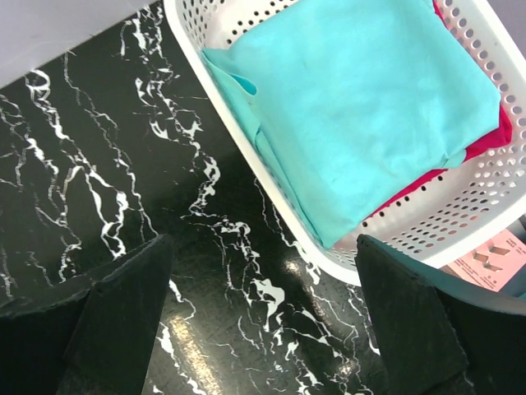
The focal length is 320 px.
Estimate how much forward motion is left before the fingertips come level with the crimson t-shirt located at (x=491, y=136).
~157 mm.
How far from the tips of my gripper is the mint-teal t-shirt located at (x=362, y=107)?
~226 mm.
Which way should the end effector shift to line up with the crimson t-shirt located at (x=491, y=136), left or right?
Right.
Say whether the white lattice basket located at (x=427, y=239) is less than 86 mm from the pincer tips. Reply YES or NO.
NO.
